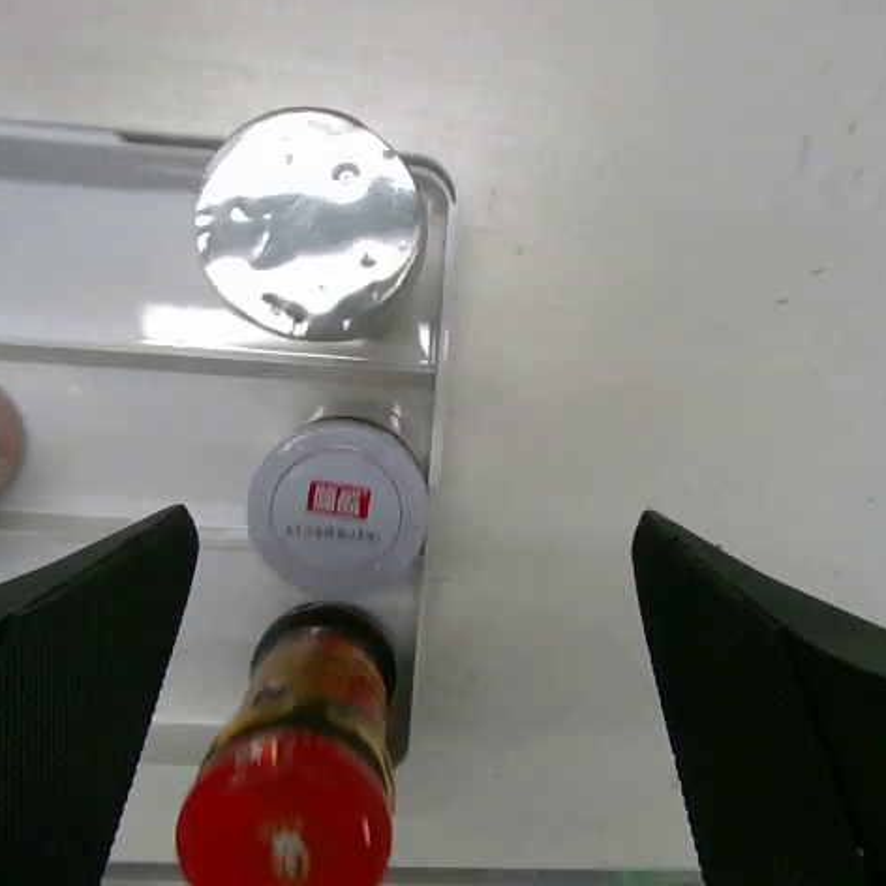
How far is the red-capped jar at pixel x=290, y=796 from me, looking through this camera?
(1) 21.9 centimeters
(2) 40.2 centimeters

(1)

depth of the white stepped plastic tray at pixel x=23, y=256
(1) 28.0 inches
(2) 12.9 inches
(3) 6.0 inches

(2)

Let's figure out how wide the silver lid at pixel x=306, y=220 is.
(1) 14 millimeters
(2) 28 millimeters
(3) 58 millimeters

(3)

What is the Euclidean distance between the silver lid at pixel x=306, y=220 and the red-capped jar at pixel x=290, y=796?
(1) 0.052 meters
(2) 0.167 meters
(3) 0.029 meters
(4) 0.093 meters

(2)

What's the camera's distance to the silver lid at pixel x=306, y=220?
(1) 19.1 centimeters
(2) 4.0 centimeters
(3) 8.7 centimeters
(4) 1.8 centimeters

(1)

